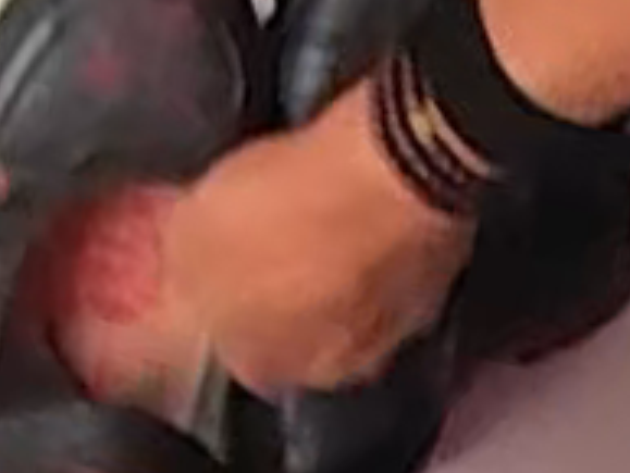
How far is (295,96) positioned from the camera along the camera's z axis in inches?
23.16

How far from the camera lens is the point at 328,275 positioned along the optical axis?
0.523 metres

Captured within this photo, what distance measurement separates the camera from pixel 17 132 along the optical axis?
585 mm

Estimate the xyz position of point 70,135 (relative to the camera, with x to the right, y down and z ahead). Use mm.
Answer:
(-67, -28, 581)

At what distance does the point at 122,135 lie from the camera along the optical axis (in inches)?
22.63

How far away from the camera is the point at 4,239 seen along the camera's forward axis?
59.7 centimetres

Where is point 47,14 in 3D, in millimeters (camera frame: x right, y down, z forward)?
(-73, -60, 577)

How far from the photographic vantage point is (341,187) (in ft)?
1.693

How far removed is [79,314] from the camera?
0.624 m

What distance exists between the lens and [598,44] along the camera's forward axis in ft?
1.427

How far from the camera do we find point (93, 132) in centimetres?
57.9

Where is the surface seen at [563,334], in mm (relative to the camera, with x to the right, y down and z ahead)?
(116, 46, 1003)

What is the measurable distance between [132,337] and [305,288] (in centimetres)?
11.7
